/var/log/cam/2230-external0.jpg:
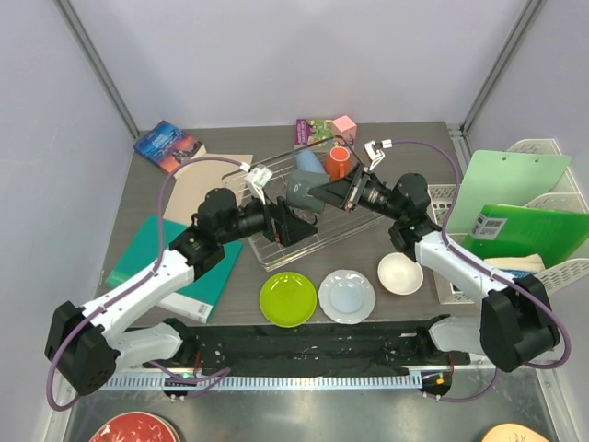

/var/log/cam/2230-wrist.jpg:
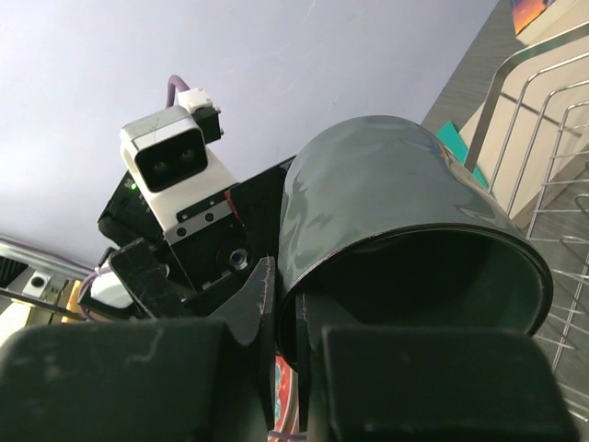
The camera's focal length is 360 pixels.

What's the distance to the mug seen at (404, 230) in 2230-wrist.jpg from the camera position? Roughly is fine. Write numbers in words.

ninety-five millimetres

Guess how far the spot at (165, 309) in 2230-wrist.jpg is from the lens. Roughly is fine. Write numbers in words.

one hundred ninety-nine millimetres

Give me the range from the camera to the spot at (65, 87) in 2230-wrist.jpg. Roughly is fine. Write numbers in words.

six hundred twenty-three millimetres

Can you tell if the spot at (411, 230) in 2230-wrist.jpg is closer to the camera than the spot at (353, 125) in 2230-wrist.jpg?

yep

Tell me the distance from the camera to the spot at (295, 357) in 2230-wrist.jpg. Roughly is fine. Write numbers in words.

one hundred twenty-four millimetres

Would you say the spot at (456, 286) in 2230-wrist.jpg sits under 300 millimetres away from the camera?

yep

